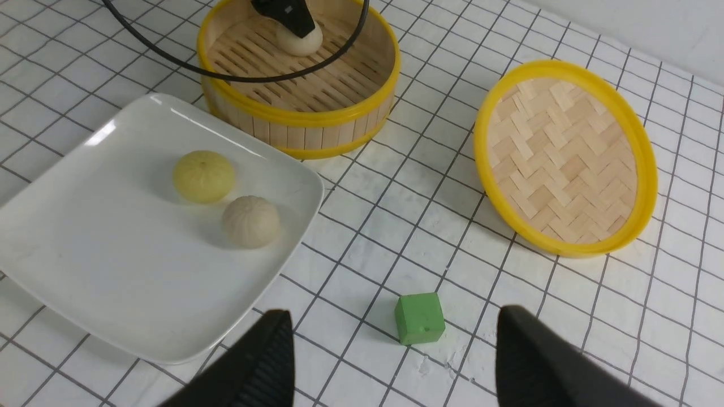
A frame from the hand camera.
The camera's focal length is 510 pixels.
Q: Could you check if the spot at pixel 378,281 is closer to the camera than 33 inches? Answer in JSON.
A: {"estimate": true}
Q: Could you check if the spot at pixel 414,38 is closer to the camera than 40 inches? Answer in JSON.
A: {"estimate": true}
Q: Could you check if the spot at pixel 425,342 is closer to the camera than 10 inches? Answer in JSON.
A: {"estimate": false}
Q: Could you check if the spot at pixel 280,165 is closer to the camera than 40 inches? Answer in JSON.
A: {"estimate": true}
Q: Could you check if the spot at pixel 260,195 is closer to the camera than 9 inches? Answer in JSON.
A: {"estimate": false}
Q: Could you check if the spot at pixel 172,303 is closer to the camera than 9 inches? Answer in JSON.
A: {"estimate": false}
